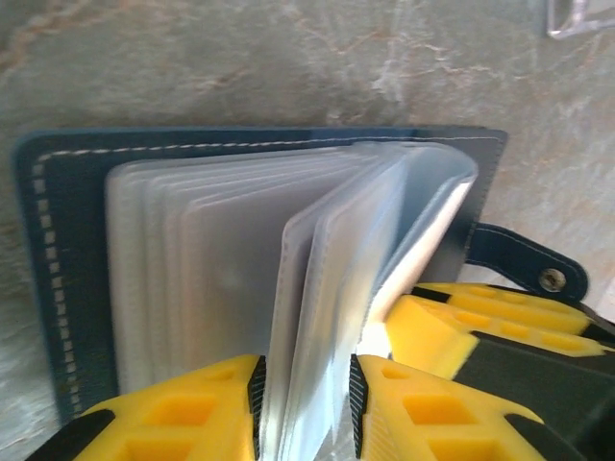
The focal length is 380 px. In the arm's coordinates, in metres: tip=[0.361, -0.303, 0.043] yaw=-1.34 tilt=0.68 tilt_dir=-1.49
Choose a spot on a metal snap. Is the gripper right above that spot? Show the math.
Metal snap: pixel (552, 279)
Where the gripper would land: (265, 327)
Gap right in the picture ≈ 0.116 m
Gap up in the picture ≈ -0.021 m (measured in the arm's xy plane; from this camera angle, the point appears above the landing spot)
Picture right, in the arm's axes = (cos(yaw), sin(yaw)) = (cos(-1.34), sin(-1.34)) = (0.229, -0.973)
Picture up, in the arm's axes = (-sin(yaw), cos(yaw)) = (0.973, 0.229)
Move = gap right × picture right + gap up × picture up = 0.116 × (0.229, -0.973) + (-0.021) × (0.973, 0.229) = (0.006, -0.118) m
New position = tip + move = (0.361, -0.303) + (0.006, -0.118) = (0.367, -0.421) m
Length of the move = √(0.006² + (-0.118)²) = 0.118 m
Lined up (within 0.02 m)? 0.118 ≥ 0.02, so no
